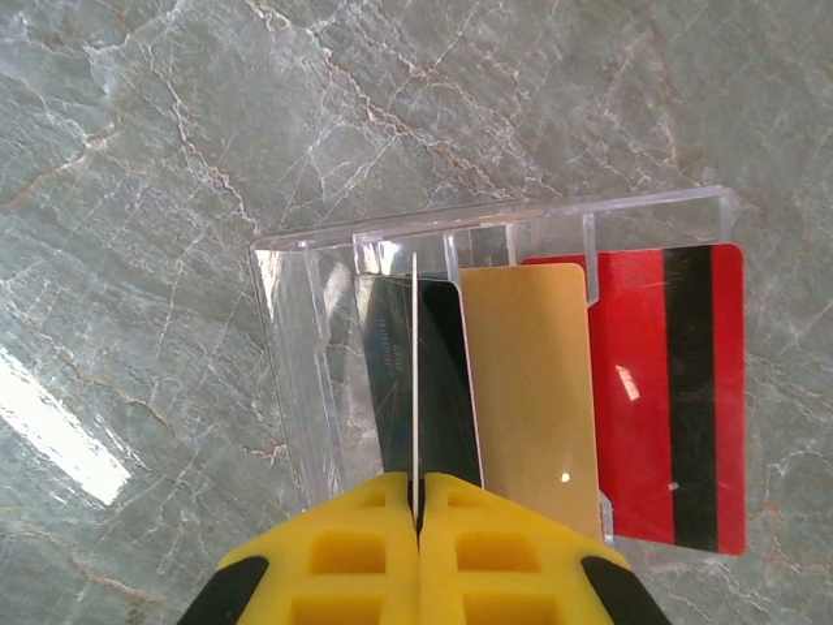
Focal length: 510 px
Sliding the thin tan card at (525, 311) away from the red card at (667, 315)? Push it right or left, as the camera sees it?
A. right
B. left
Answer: B
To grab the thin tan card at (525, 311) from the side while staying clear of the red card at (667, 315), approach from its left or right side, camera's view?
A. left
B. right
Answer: A
